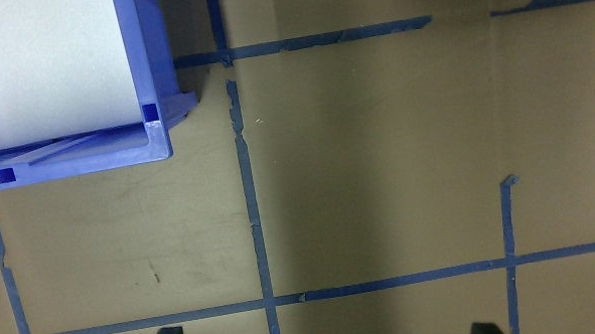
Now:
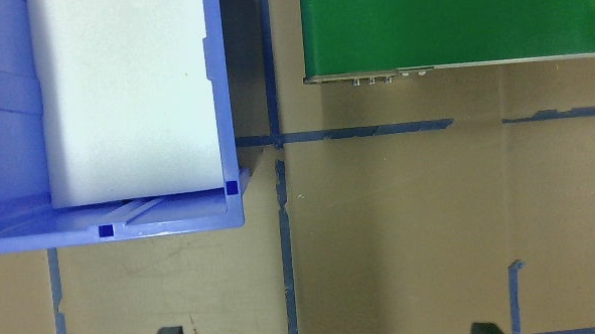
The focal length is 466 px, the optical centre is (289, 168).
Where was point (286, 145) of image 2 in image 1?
[236, 62]
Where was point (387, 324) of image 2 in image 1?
[366, 255]
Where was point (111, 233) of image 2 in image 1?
[13, 178]
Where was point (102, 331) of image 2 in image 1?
[55, 284]
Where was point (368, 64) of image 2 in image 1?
out of view
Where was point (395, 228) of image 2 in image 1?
[369, 150]
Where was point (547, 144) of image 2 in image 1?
[543, 38]
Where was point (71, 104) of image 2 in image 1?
out of view
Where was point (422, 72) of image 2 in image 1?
out of view
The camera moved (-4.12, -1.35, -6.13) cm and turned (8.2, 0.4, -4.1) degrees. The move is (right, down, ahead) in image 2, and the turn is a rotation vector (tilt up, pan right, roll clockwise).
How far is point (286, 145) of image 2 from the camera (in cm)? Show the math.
In image 1: (236, 62)
Lens distortion: small
Without the rotation = (236, 62) rotated by (-8.2, -0.4, 4.1) degrees = (239, 127)
Disparity in x = 239 - 286 = -47 px
Pixels from centre = 239 - 289 = -50 px
Depth = (focal length * move right - pixels from centre * move ahead) / disparity = (466 * (-4.12) - (-50) * (-6.13)) / (-47) = (-1919.92 - 306.5) / (-47) = -2226.42 / (-47) = 47.4 cm
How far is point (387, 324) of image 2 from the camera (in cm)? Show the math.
In image 1: (366, 255)
Lens distortion: small
Without the rotation = (366, 255) rotated by (-8.2, -0.4, 4.1) degrees = (356, 332)
Disparity in x = 356 - 387 = -31 px
Pixels from centre = 356 - 289 = 67 px
Depth = (focal length * move right - pixels from centre * move ahead) / disparity = (466 * (-4.12) - 67 * (-6.13)) / (-31) = (-1919.92 - (-410.71)) / (-31) = -1509.21 / (-31) = 48.7 cm
